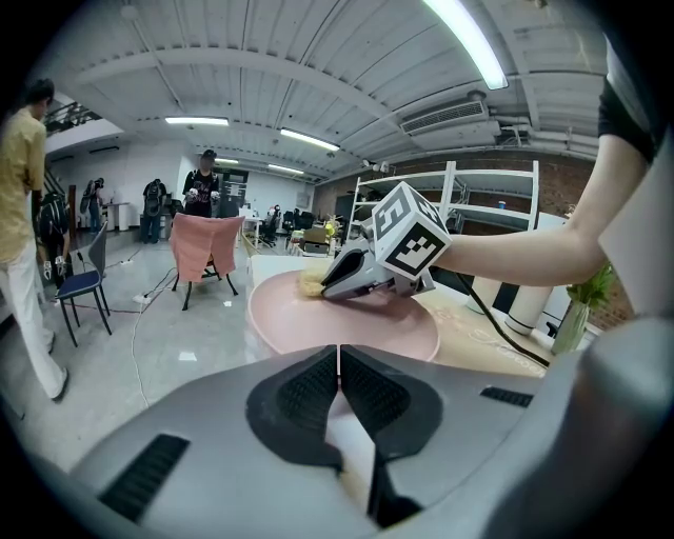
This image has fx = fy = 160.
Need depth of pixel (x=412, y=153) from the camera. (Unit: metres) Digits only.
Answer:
2.61
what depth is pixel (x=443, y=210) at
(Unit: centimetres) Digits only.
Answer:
164
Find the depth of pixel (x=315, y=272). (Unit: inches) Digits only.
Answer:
11
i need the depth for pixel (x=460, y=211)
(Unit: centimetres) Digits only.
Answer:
159
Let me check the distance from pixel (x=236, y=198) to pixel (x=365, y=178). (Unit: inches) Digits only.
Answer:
169
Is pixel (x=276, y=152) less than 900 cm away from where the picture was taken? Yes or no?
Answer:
Yes.
